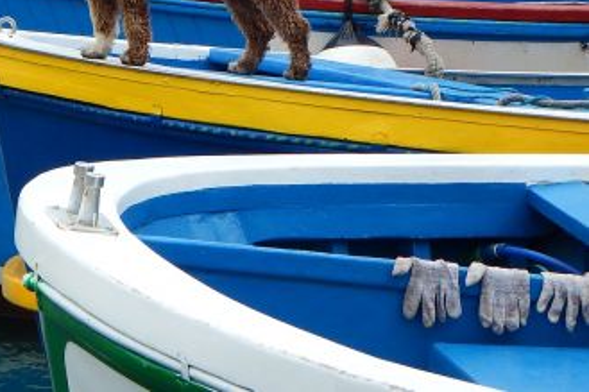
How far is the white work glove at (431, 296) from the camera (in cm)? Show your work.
Opposite edges: (427, 259), (427, 327)
True size ≈ 14.3 cm
Size in pixels = 327 - 259 = 68 px
Focal length ≈ 3650 px
Distance = focal length × true size / size in pixels = 3650 × 14.3 / 68 = 767.6 cm
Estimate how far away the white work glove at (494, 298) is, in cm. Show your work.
Opposite edges: (497, 267), (497, 334)
True size ≈ 14.1 cm
Size in pixels = 334 - 267 = 67 px
Distance = focal length × true size / size in pixels = 3650 × 14.1 / 67 = 768.1 cm
